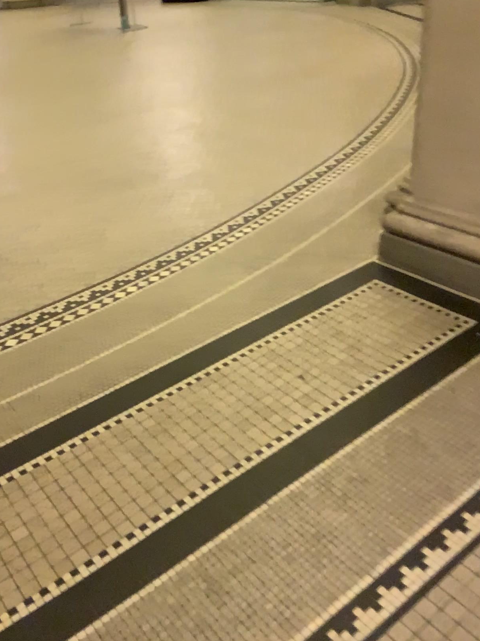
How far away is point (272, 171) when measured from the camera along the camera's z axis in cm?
390

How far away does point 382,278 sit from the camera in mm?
2680

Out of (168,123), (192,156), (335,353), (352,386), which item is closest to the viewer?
(352,386)

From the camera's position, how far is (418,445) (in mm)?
1813

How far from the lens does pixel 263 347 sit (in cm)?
229

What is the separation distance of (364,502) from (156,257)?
5.59 feet

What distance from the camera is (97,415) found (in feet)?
6.62

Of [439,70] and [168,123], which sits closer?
[439,70]

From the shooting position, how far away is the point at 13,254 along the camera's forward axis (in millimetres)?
3133

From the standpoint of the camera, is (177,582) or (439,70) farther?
(439,70)

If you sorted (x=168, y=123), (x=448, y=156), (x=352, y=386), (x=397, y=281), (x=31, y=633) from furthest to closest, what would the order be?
(x=168, y=123), (x=397, y=281), (x=448, y=156), (x=352, y=386), (x=31, y=633)

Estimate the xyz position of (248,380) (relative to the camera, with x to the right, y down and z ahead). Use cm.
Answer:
(3, 20, 213)

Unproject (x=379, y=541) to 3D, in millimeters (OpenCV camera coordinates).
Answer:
(343, 541, 1542)

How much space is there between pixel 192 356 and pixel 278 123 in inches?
119

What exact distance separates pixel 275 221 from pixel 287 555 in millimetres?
2028

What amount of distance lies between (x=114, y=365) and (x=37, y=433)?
1.32 ft

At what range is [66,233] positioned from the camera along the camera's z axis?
10.9ft

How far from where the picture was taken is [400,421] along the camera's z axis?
1904 millimetres

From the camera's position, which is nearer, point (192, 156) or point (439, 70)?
point (439, 70)

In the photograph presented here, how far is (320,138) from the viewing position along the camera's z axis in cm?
440

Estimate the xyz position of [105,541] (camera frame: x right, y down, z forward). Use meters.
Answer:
(-0.34, 0.56, 1.59)

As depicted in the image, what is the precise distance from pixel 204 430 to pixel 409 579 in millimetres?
743

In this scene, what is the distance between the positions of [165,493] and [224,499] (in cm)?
17
